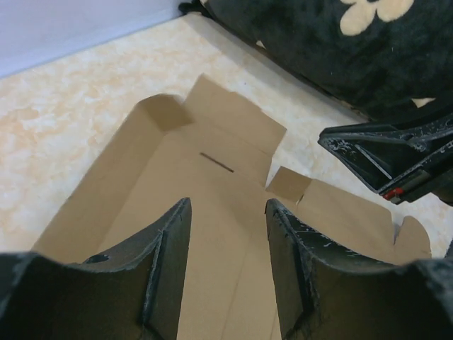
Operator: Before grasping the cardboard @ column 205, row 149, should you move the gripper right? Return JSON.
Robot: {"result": false}
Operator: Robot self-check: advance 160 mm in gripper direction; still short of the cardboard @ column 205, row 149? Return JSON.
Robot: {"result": true}
